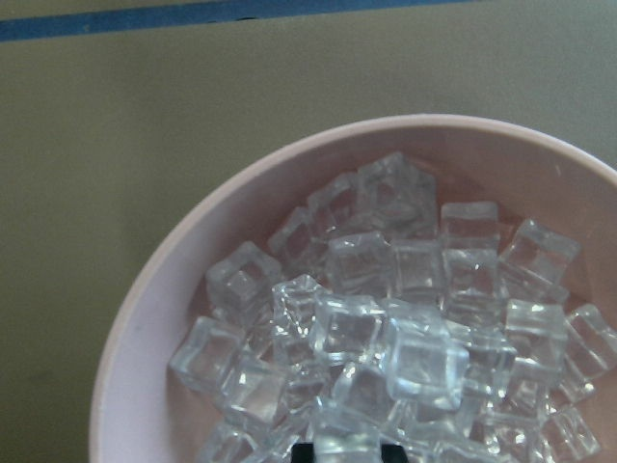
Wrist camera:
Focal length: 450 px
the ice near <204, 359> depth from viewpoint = 177 mm
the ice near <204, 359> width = 22 mm
